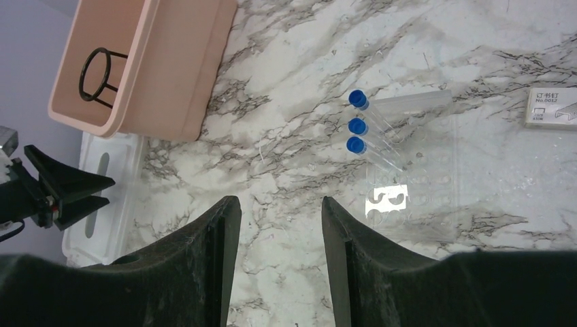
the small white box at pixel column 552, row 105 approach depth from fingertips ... 0.10 meters
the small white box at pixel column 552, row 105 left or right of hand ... Right
